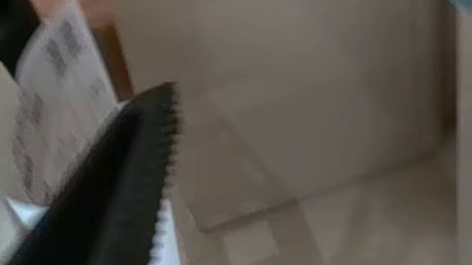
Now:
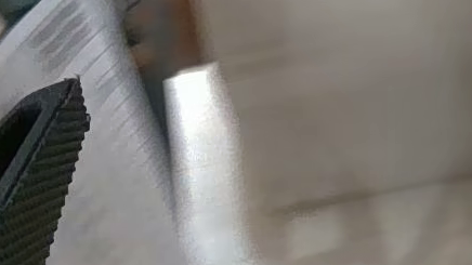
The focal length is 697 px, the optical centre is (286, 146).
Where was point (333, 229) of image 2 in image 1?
[267, 238]
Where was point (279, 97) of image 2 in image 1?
[204, 121]
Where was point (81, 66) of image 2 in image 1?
[83, 76]
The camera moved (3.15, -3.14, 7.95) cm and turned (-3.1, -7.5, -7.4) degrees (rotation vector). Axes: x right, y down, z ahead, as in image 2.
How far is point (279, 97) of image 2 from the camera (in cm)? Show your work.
Match in image 1: (204, 121)
Lens distortion: small
Without the rotation = (204, 121) rotated by (3.1, 7.5, 7.4) degrees = (302, 79)
Disparity in x = 302 - 279 = 23 px
Pixels from centre = 302 - 286 = 16 px
Depth = (focal length * move right - pixels from centre * move ahead) / disparity = (697 * 3.15 - 16 * 7.95) / 23 = (2195.55 - 127.2) / 23 = 2068.35 / 23 = 89.9 cm
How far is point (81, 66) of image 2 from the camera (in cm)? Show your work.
Match in image 1: (83, 76)
Lens distortion: small
Without the rotation = (83, 76) rotated by (3.1, 7.5, 7.4) degrees = (190, 21)
Disparity in x = 190 - 81 = 109 px
Pixels from centre = 190 - 286 = -96 px
Depth = (focal length * move right - pixels from centre * move ahead) / disparity = (697 * 3.15 - (-96) * 7.95) / 109 = (2195.55 - (-763.2)) / 109 = 2958.75 / 109 = 27.1 cm
